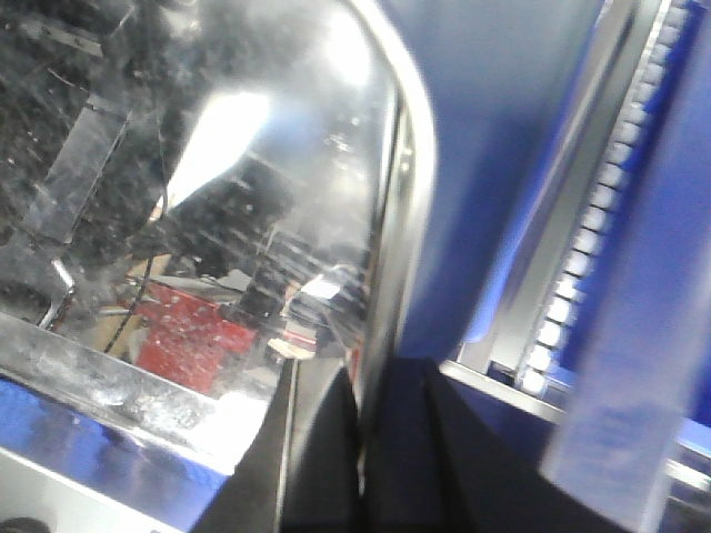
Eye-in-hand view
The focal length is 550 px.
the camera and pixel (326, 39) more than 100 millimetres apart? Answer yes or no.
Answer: yes
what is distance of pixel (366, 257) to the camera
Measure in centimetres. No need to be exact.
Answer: Pixel (366, 257) sits 15 centimetres from the camera.
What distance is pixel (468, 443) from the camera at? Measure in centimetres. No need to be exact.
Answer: Looking through the camera, pixel (468, 443) is about 8 centimetres away.
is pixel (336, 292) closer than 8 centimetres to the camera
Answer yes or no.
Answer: no
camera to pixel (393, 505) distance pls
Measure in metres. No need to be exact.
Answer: Pixel (393, 505) appears at a camera distance of 0.07 metres.
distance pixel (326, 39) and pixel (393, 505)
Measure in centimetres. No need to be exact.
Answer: The real-world distance between pixel (326, 39) and pixel (393, 505) is approximately 11 centimetres.
